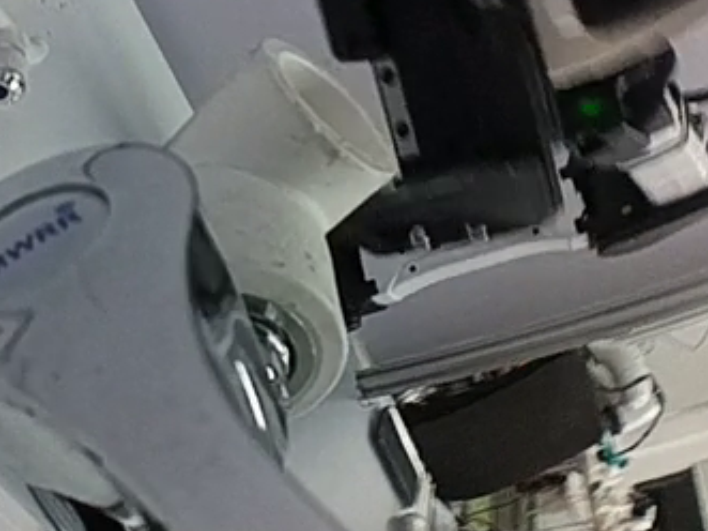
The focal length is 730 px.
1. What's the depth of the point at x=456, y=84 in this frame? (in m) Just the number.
0.228
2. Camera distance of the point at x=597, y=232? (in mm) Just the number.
571
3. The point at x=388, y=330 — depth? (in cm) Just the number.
93.5
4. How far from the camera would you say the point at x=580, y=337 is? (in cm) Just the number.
88.6
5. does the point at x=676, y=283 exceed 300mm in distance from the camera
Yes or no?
yes
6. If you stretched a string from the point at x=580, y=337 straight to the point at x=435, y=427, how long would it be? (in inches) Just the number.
28.2
